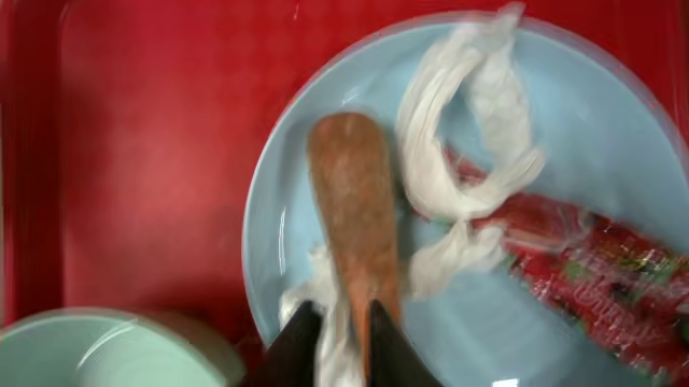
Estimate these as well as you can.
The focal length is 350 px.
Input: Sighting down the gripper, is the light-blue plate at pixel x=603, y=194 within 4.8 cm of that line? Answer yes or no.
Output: no
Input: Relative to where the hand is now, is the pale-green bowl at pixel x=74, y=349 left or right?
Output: left
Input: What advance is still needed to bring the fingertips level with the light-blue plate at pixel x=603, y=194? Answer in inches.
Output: approximately 2.6 in
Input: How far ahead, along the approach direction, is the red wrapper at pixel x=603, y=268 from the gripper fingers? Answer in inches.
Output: approximately 1.7 in
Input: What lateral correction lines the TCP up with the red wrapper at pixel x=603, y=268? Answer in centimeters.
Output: right: 10.7 cm
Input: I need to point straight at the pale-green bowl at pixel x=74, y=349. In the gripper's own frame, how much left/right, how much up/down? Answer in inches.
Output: left: 4.5 in, down: 2.0 in
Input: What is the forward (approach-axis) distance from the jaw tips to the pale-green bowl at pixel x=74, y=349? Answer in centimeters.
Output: approximately 3.1 cm
